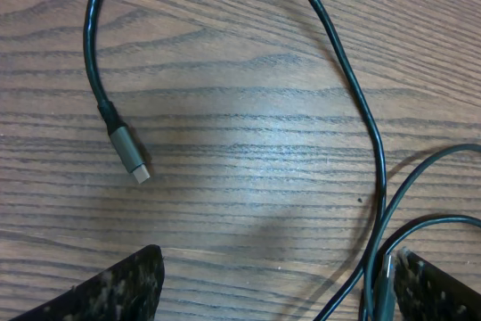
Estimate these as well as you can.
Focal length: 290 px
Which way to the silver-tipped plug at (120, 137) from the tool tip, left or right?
It's left for the silver-tipped plug at (120, 137).
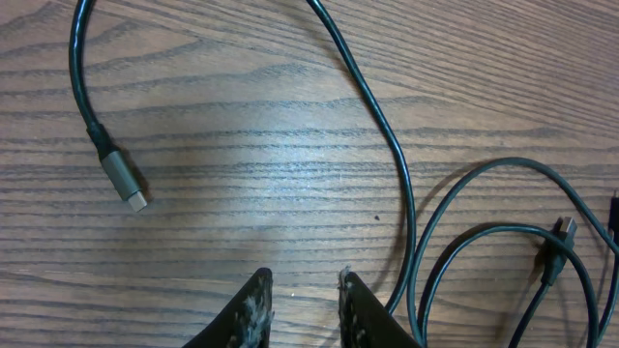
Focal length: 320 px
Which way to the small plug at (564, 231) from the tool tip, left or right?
It's right for the small plug at (564, 231).
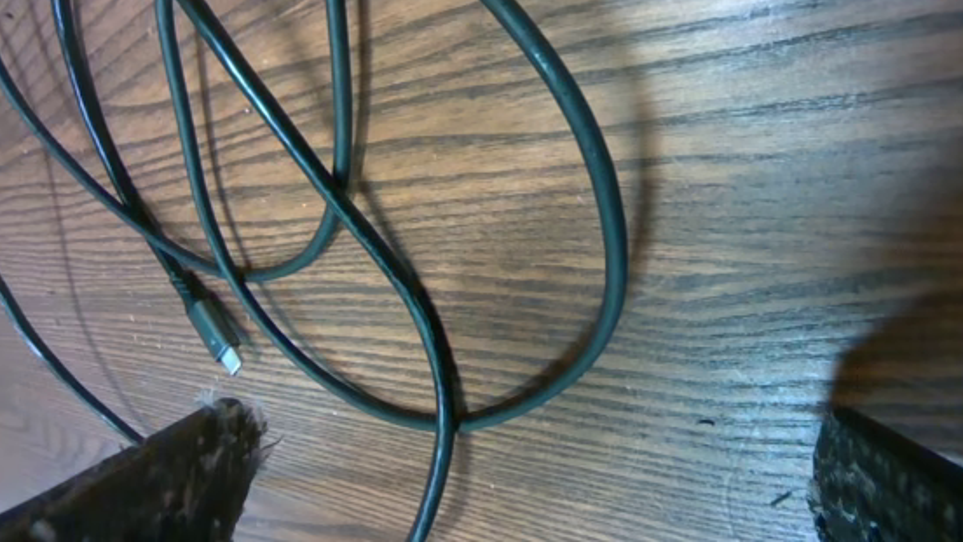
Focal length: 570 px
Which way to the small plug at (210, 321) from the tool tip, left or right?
It's left for the small plug at (210, 321).
